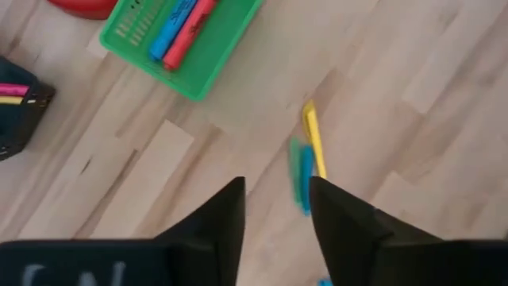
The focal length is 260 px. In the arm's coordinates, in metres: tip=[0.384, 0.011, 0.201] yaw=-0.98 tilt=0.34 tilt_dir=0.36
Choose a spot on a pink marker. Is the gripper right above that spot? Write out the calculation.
Pink marker: pixel (14, 90)
Where the gripper would land: (251, 158)
Gap right in the image: about -0.265 m
Gap up in the image: about 0.079 m
Image right, in the arm's axes = (cos(yaw), sin(yaw)) = (cos(-0.98), sin(-0.98)) = (0.557, -0.830)
Image up, in the arm's axes = (-sin(yaw), cos(yaw)) = (0.830, 0.557)
Move = gap right * image right + gap up * image up = -0.265 * (0.557, -0.830) + 0.079 * (0.830, 0.557) = (-0.082, 0.264) m
New position = tip + move = (0.384, 0.011) + (-0.082, 0.264) = (0.302, 0.275) m
Distance to move = sqrt((-0.082)^2 + 0.264^2) = 0.276 m
Lined up (within 0.02 m)? 0.276 >= 0.02, so no
